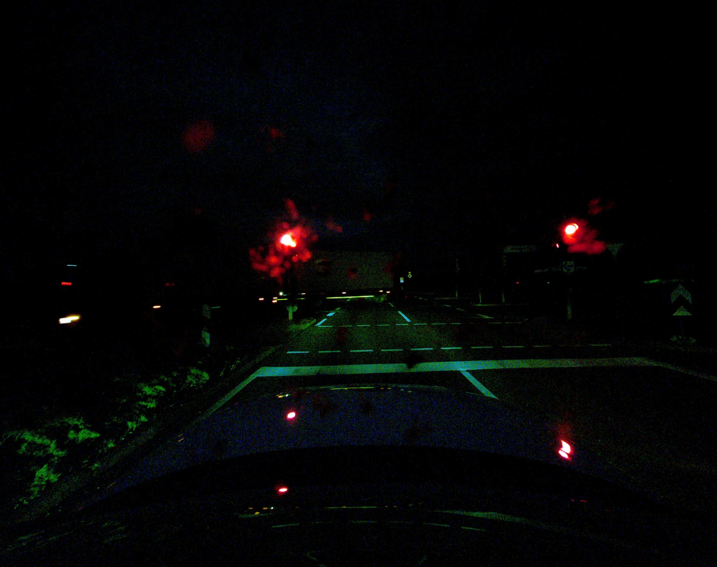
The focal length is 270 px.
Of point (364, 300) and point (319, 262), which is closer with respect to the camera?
point (319, 262)

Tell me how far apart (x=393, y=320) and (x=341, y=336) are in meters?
3.68

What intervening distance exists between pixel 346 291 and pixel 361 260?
2622 mm

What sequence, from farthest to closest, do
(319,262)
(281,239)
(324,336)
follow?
(319,262), (281,239), (324,336)

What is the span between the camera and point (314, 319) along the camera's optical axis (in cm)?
1092

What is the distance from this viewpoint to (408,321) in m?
10.5

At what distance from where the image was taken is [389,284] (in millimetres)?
20746

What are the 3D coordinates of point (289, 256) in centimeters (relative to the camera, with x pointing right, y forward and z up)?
(-292, 1056, 98)

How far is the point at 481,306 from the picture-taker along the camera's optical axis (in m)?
16.8

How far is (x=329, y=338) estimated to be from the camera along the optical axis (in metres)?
7.55

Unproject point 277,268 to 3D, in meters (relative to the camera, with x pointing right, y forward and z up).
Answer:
(-5.63, 17.52, 0.86)

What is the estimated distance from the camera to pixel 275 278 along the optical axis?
17336mm

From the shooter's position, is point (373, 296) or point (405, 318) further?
point (373, 296)

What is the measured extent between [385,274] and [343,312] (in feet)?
23.0

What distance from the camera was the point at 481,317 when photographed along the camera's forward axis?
11.5 m

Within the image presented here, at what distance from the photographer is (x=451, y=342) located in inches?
266

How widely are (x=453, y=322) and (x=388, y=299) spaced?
14608 millimetres

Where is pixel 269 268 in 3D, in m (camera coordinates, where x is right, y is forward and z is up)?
(-5.97, 17.05, 0.86)

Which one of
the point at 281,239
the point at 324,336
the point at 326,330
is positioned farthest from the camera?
the point at 281,239

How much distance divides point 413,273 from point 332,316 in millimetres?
34526

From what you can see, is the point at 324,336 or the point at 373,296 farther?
the point at 373,296

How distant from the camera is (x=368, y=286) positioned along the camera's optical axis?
2023 cm

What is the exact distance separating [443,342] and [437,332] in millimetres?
1355
